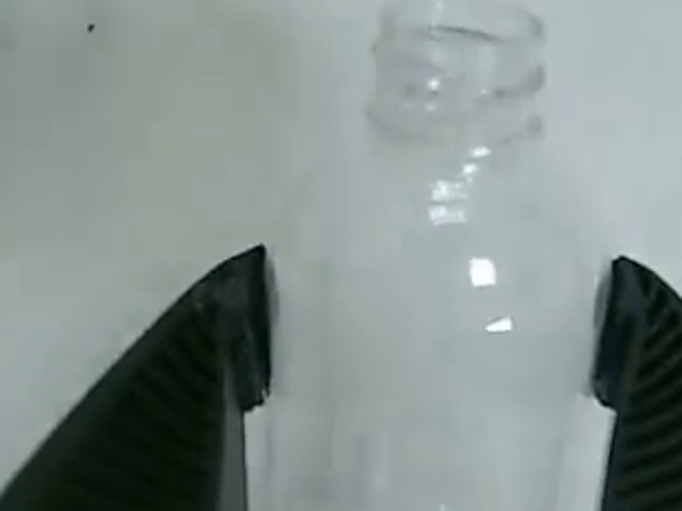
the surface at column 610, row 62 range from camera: 17.3 cm.
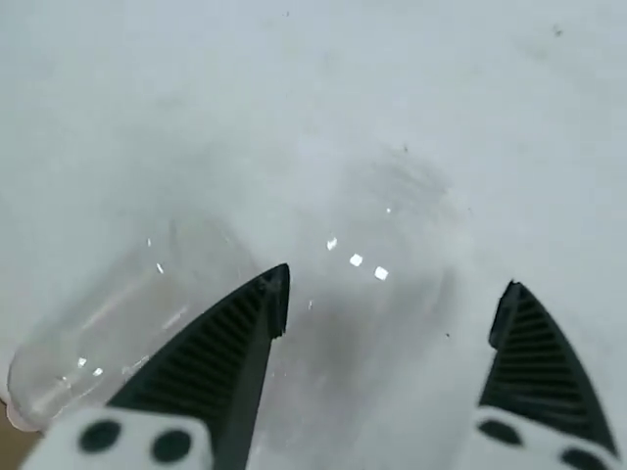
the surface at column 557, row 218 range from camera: 13.8 cm.
